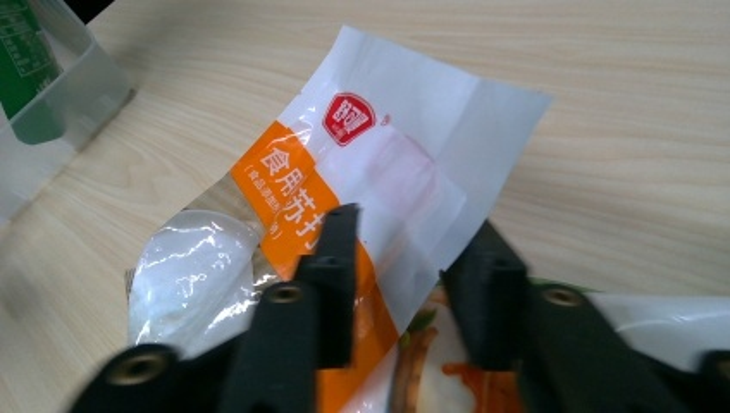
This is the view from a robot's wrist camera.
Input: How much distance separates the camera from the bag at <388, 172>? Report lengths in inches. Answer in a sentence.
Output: It's 5.1 in away.
